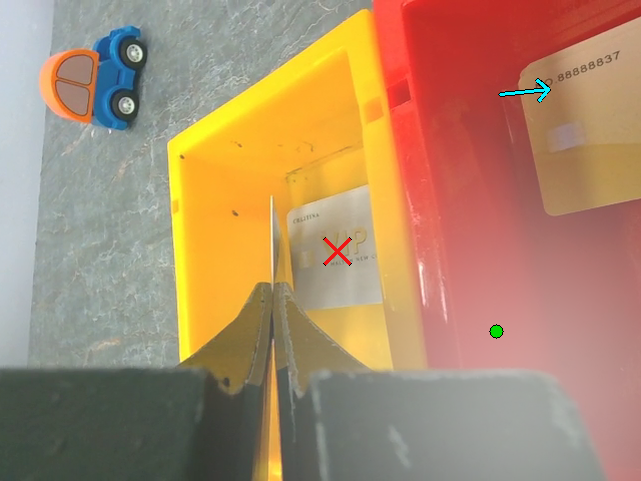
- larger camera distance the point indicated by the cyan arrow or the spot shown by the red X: the spot shown by the red X
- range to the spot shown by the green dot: 0.133 m
